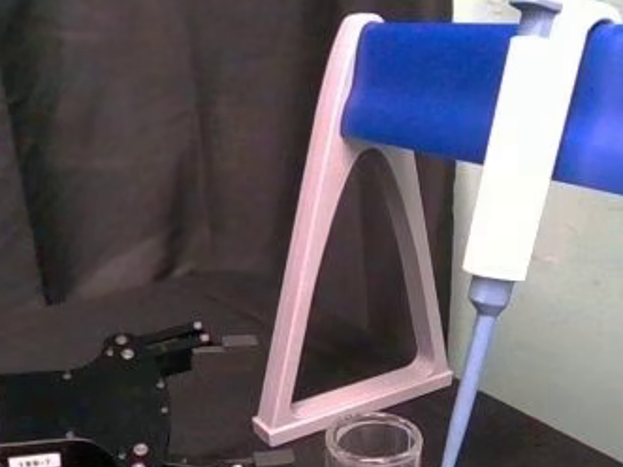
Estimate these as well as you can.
nearer the camera? point (x=238, y=439) or point (x=430, y=57)
A: point (x=238, y=439)
B: point (x=430, y=57)
-> B
Need depth of point (x=298, y=64) from the camera.
A: 53 inches
B: 90 inches
C: 31 inches
-> C
Along the optical axis, what's the offset from point (x=501, y=411) to point (x=576, y=234)?
A: 11 inches
B: 5 inches
C: 23 inches
D: 50 inches
-> A
Estimate how far from the lens point (x=595, y=234) is.
A: 63 inches
B: 16 inches
C: 32 inches
-> C
How far is it from point (x=96, y=61) over to point (x=238, y=439)?
A: 56 inches
B: 16 inches
C: 37 inches
D: 25 inches
-> B
If you measured straight from point (x=501, y=411) to point (x=576, y=234) with a ruler, what would you get?
A: 9 inches
B: 13 inches
C: 6 inches
D: 20 inches
-> B
How far is point (x=298, y=64) to point (x=430, y=57)?
A: 11 inches
B: 16 inches
C: 24 inches
-> B
